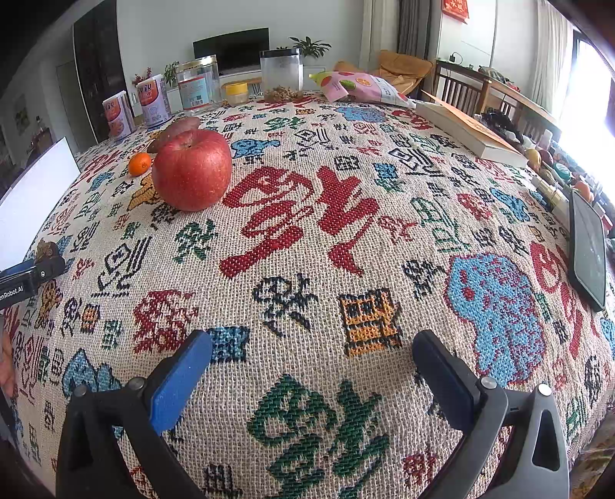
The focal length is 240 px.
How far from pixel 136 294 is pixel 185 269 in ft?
0.13

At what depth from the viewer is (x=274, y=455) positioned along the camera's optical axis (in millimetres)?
77

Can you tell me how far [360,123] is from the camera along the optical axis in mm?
293

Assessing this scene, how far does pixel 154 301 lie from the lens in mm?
123

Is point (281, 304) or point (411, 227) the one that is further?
point (411, 227)

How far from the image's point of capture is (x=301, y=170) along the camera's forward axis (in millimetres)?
206

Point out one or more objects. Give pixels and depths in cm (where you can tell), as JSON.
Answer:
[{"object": "phone", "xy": [588, 249]}, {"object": "snack bag", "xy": [361, 86], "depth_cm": 35.0}, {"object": "apple", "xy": [190, 168], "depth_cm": 13.8}, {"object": "book", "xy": [469, 131], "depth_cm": 26.3}]

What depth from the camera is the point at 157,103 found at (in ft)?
1.10

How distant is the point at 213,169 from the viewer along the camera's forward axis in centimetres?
14.9

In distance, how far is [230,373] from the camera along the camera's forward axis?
0.10m

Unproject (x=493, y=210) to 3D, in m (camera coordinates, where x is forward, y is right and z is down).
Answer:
(0.182, 0.184, -0.054)

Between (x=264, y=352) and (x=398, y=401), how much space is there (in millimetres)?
69

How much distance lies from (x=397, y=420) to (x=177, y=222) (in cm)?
19.8

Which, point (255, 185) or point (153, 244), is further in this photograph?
point (255, 185)

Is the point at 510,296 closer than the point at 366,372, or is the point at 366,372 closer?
the point at 366,372

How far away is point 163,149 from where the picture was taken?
0.14 m

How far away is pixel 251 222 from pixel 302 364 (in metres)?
0.10

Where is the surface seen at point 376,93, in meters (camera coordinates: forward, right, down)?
(0.361, 0.127, -0.334)
